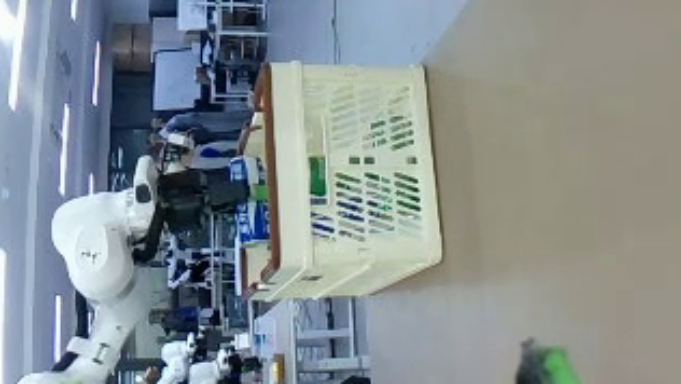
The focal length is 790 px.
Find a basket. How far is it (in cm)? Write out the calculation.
Pixel: (345, 175)
Opposite edges: (276, 181), (436, 183)
Size in the image = sqrt((436 - 276)^2 + (183 - 181)^2) = 160 px
Physical size: about 17.7 cm
Depth = focal length * physical size / size in the image = 790 * 17.7 / 160 = 87.4 cm
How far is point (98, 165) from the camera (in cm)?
471.9
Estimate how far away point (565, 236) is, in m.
0.584
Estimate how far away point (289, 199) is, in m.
0.799
